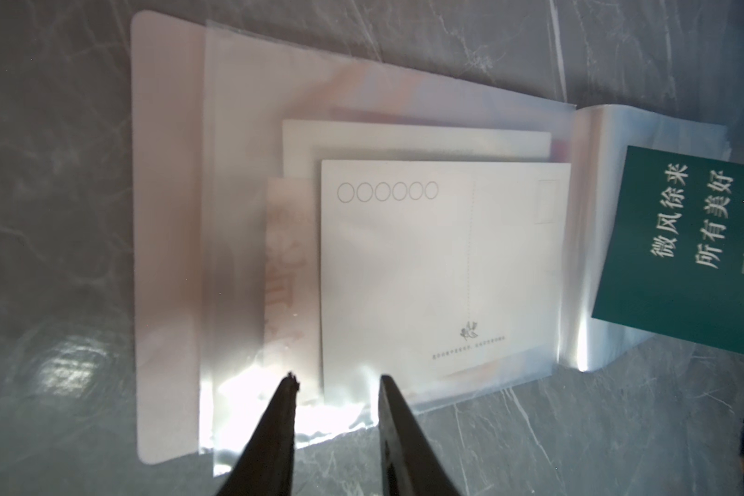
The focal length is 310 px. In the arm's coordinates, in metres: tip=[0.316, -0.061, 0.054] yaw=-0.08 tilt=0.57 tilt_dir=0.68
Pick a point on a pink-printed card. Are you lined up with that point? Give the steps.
Pink-printed card: pixel (289, 271)
Spot straight below the gripper: (306, 346)
Gap right in the picture ~ -0.006 m
Gap up in the picture ~ 0.029 m
Picture right, in the arm's axes = (cos(yaw), sin(yaw)) = (cos(-0.08), sin(-0.08)) = (0.997, -0.080)
Picture up, in the arm's axes = (-sin(yaw), cos(yaw)) = (0.080, 0.997)
Move = gap right * picture right + gap up * picture up = -0.006 * (0.997, -0.080) + 0.029 * (0.080, 0.997) = (-0.004, 0.029) m
Target = tip + move = (0.316, -0.061) + (-0.004, 0.029) = (0.312, -0.032) m
Distance to move = sqrt((-0.004)**2 + 0.029**2) = 0.029 m
Lined up (within 0.02 m)? 0.029 >= 0.02, so no
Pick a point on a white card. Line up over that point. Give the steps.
White card: pixel (438, 271)
Spot straight below the gripper: (306, 346)
Gap right in the picture ~ 0.059 m
Gap up in the picture ~ 0.024 m
Picture right, in the arm's axes = (cos(yaw), sin(yaw)) = (cos(-0.08), sin(-0.08)) = (0.997, -0.080)
Picture up, in the arm's axes = (-sin(yaw), cos(yaw)) = (0.080, 0.997)
Move = gap right * picture right + gap up * picture up = 0.059 * (0.997, -0.080) + 0.024 * (0.080, 0.997) = (0.061, 0.019) m
Target = tip + move = (0.316, -0.061) + (0.061, 0.019) = (0.377, -0.042) m
Distance to move = sqrt(0.061**2 + 0.019**2) = 0.064 m
Lined up to begin with (within 0.02 m)? 0.064 >= 0.02, so no
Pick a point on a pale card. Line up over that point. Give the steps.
Pale card: pixel (414, 142)
Spot straight below the gripper: (306, 346)
Gap right in the picture ~ 0.049 m
Gap up in the picture ~ 0.077 m
Picture right, in the arm's axes = (cos(yaw), sin(yaw)) = (cos(-0.08), sin(-0.08)) = (0.997, -0.080)
Picture up, in the arm's axes = (-sin(yaw), cos(yaw)) = (0.080, 0.997)
Move = gap right * picture right + gap up * picture up = 0.049 * (0.997, -0.080) + 0.077 * (0.080, 0.997) = (0.055, 0.073) m
Target = tip + move = (0.316, -0.061) + (0.055, 0.073) = (0.371, 0.012) m
Distance to move = sqrt(0.055**2 + 0.073**2) = 0.091 m
Lined up to begin with (within 0.02 m)? 0.091 >= 0.02, so no
